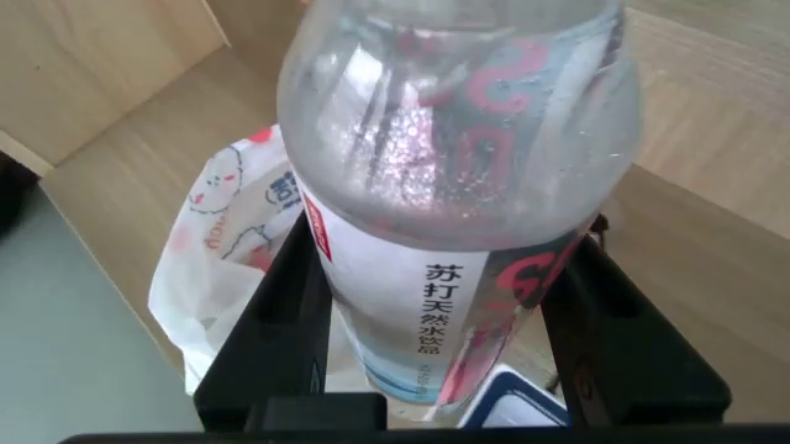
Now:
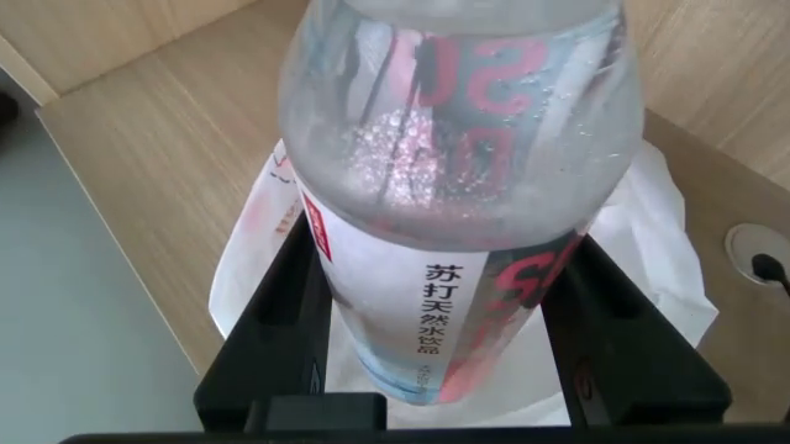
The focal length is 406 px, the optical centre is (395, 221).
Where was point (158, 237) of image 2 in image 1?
[134, 264]
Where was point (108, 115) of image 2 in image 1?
[90, 177]
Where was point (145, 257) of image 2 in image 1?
[125, 279]
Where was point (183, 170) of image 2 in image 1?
[149, 212]
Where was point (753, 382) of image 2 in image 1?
hidden
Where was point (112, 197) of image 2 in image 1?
[99, 239]
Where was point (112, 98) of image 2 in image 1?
[93, 162]
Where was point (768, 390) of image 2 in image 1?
hidden
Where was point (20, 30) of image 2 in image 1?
[18, 123]
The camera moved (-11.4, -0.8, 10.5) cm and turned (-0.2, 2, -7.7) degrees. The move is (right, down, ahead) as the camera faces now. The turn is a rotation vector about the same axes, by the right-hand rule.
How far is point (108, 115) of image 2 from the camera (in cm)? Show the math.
In image 1: (90, 177)
Lens distortion: small
With the camera's turn undone = (90, 177) rotated by (0.2, -2, 7.7) degrees = (76, 132)
Parallax in x = 76 - 108 = -32 px
Pixels from centre = 76 - 395 = -319 px
Depth = (focal length * move right - pixels from centre * move ahead) / parallax = (406 * (-11.4) - (-319) * 10.5) / (-32) = (-4628.4 - (-3349.5)) / (-32) = -1278.9 / (-32) = 40.0 cm
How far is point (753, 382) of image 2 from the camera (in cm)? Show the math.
In image 1: hidden, so can't triangulate
Depth ~ 28.4 cm
